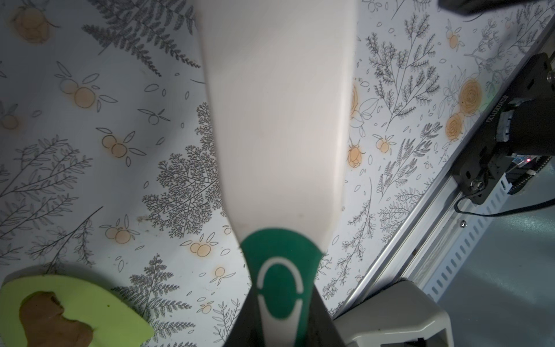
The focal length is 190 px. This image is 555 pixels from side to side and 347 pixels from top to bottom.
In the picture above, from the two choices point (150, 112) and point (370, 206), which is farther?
point (370, 206)

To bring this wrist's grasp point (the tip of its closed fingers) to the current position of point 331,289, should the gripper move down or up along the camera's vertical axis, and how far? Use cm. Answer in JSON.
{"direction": "down", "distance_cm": 6.9}

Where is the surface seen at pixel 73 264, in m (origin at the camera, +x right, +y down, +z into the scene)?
(-0.151, 0.063, 0.142)

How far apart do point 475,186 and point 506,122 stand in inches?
3.15

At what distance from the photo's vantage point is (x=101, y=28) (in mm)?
129

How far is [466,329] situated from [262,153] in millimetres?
446

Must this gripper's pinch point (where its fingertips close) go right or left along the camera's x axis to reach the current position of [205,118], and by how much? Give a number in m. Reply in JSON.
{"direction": "left", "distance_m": 0.059}

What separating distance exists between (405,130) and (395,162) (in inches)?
1.35

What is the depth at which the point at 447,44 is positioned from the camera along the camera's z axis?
0.709ft

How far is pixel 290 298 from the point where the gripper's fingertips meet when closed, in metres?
0.045

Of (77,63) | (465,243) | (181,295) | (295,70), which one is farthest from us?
(465,243)

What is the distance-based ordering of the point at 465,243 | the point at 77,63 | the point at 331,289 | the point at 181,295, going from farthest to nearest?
the point at 465,243, the point at 331,289, the point at 181,295, the point at 77,63

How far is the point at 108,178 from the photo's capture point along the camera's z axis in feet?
0.461

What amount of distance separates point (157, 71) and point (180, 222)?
0.354 feet

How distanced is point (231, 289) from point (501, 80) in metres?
0.397

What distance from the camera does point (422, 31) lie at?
20.4cm

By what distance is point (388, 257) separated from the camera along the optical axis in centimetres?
23.3

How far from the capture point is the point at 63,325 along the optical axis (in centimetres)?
14.1

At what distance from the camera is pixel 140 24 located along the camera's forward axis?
134 mm

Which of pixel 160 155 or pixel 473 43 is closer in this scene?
pixel 160 155

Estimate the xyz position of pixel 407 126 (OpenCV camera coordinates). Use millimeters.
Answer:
(139, -47, 214)

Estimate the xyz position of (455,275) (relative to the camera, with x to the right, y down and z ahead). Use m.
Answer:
(0.245, 0.136, 0.273)

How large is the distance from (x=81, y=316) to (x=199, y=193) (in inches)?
4.60

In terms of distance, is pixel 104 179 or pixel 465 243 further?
pixel 465 243

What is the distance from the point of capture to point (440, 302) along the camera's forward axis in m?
0.271

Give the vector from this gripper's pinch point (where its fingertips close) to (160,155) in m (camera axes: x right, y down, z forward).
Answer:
(-0.091, -0.062, 0.053)

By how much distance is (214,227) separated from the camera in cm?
16.7
